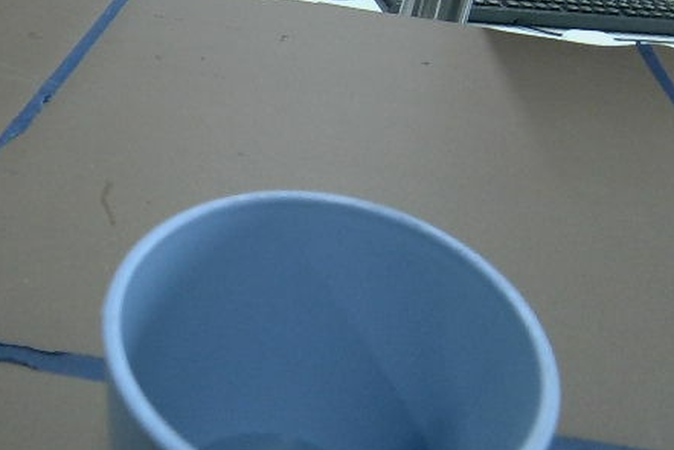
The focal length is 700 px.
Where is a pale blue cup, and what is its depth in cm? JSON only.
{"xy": [290, 308], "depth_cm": 16.9}
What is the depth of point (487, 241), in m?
0.33
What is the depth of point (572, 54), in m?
0.53
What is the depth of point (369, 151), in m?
0.39
